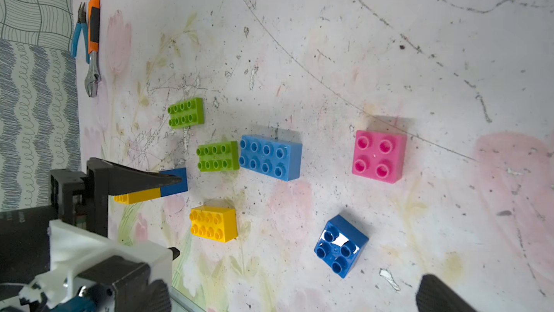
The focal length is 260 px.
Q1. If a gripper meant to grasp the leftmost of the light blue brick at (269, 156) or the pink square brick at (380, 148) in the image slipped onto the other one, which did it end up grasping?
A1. the pink square brick

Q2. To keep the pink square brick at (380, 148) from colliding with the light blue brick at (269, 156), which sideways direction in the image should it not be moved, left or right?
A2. left

